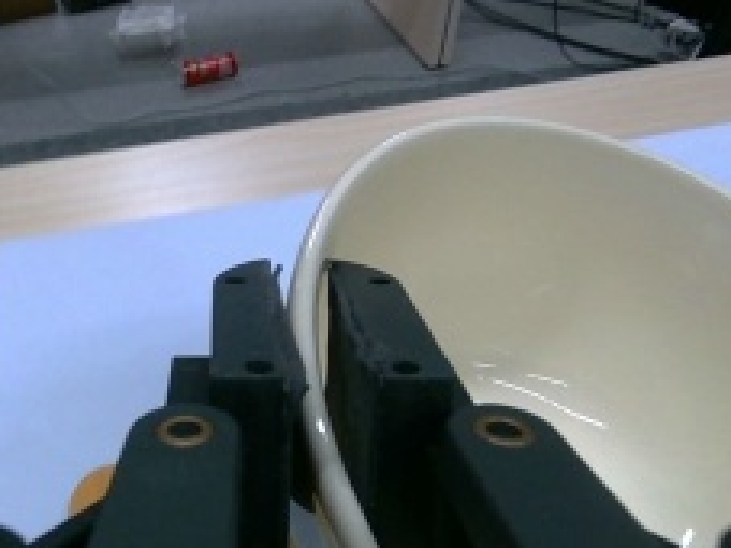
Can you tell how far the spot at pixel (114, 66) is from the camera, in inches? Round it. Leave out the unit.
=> 68
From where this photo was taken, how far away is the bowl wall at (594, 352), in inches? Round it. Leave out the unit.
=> 6
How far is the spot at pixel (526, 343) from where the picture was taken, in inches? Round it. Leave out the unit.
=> 6
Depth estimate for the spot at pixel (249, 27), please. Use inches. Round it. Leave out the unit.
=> 77
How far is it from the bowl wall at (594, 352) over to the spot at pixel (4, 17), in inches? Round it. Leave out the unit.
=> 86
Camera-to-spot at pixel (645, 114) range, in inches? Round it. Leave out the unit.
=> 17
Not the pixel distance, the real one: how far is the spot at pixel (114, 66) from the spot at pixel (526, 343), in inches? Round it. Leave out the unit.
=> 71
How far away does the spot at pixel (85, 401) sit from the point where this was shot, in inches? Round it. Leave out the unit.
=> 9
